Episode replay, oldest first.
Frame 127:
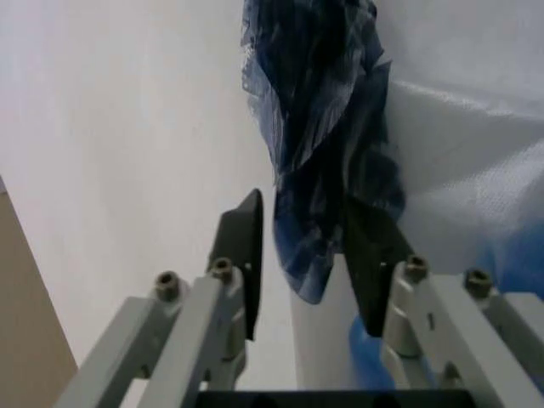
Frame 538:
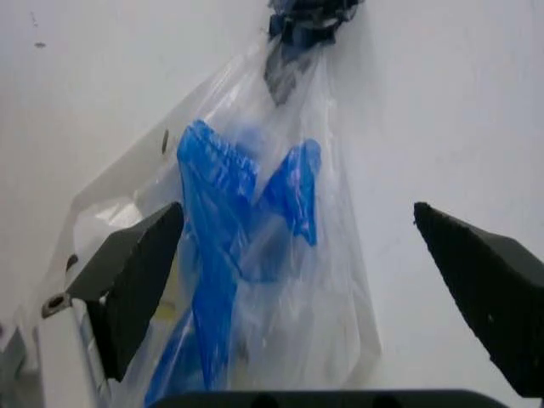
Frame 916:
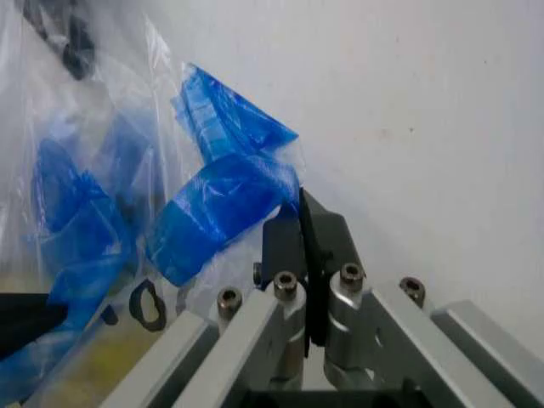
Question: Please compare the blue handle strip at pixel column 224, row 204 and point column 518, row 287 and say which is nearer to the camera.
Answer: The blue handle strip at pixel column 224, row 204

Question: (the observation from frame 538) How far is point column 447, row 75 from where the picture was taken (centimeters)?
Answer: 21.0 cm

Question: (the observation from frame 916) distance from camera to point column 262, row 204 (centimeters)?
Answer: 12.3 cm

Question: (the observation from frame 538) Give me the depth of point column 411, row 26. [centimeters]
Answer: 21.4 cm

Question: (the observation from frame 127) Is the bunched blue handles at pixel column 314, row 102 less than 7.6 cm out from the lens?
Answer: No

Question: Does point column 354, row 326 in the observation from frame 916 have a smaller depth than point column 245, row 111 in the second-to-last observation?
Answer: Yes

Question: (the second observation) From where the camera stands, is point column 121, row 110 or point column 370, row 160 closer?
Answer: Point column 370, row 160

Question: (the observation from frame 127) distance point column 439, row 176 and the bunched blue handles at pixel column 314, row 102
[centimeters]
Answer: 5.5 cm

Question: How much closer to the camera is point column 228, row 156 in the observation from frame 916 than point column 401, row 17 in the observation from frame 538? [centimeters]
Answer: 9.2 cm

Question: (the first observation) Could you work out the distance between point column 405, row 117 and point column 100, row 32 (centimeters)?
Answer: 26.6 cm

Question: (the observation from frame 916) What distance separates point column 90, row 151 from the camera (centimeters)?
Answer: 18.5 cm

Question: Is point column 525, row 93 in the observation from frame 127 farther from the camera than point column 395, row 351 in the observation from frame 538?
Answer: No

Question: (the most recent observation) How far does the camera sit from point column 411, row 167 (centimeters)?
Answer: 20.3 cm

